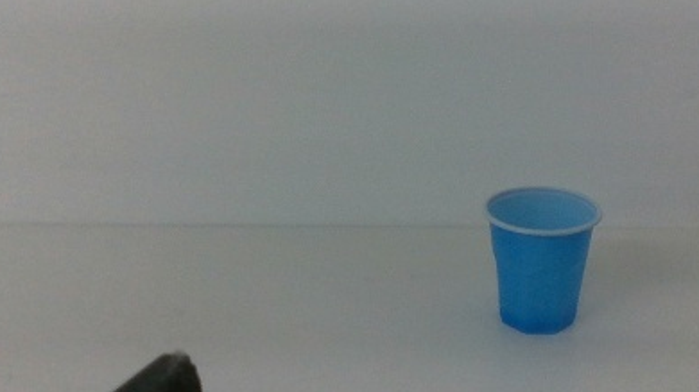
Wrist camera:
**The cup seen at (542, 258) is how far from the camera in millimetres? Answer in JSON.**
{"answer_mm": 467}

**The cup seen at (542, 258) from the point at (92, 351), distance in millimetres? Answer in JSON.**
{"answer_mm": 279}

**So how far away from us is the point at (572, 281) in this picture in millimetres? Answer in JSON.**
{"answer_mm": 483}

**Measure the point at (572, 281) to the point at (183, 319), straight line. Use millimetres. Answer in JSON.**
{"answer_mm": 251}

